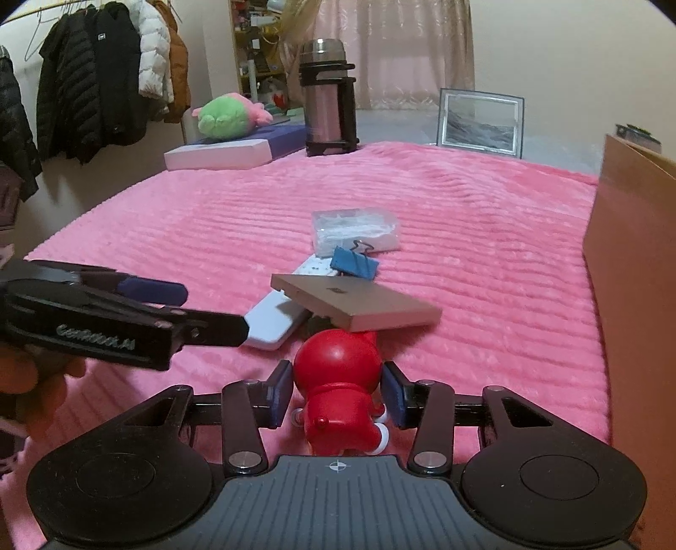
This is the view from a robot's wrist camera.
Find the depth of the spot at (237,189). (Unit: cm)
52.2 centimeters.
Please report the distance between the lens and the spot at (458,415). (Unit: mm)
84 millimeters.
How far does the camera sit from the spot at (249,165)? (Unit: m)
0.639 meters.
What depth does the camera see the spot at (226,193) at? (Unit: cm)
51.1 centimeters.
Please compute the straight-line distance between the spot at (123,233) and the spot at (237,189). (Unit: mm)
216 millimeters.
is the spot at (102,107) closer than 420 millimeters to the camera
No.
